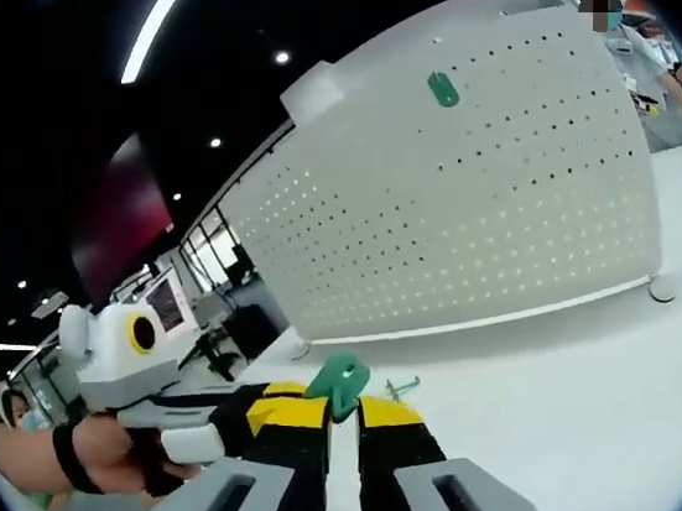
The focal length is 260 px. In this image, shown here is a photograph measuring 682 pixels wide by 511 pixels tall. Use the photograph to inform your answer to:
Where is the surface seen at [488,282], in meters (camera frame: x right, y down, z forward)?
(0.199, 0.034, 0.312)

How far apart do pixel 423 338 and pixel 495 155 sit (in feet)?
0.957

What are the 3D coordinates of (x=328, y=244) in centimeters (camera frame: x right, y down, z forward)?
(-2.0, -1.8, 42.2)

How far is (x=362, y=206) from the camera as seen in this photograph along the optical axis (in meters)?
0.362

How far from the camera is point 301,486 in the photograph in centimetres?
4.4

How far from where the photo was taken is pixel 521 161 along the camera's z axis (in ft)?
0.757

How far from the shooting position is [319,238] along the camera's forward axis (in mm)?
425

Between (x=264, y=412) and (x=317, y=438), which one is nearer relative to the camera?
(x=317, y=438)

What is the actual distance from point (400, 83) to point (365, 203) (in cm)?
17.1

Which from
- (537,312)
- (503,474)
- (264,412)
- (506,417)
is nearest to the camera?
(264,412)

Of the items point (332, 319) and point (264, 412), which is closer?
point (264, 412)

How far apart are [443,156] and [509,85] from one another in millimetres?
125

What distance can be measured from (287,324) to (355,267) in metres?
2.260

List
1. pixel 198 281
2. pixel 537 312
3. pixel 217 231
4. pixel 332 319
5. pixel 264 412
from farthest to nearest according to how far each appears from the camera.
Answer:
1. pixel 198 281
2. pixel 217 231
3. pixel 332 319
4. pixel 537 312
5. pixel 264 412

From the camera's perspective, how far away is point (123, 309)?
4.82 inches

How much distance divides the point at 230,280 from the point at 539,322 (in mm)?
3115

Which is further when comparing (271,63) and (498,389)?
(271,63)

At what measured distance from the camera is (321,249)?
0.433 m

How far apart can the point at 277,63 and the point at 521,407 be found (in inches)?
133.65

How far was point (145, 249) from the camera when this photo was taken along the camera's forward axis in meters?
0.603

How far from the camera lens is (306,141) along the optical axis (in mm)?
358

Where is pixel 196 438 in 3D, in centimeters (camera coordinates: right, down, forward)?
(-6.9, 8.4, 8.6)

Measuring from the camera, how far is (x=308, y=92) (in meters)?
2.508
